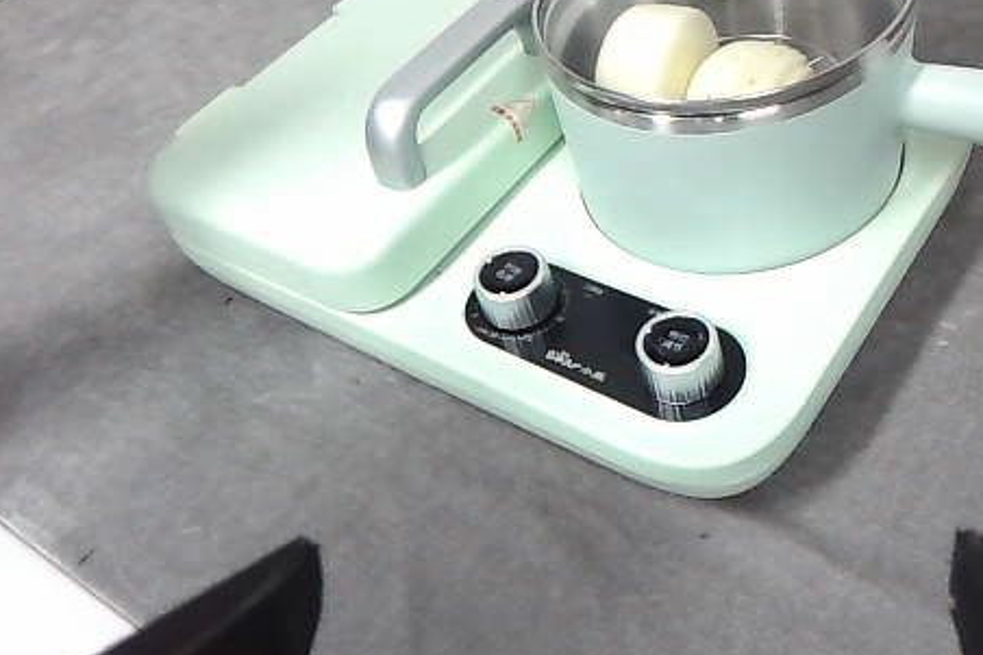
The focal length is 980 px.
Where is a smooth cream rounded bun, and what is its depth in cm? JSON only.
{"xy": [653, 46], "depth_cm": 42.5}
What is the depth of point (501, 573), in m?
0.411
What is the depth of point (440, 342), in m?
0.428
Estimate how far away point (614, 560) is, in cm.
40.6
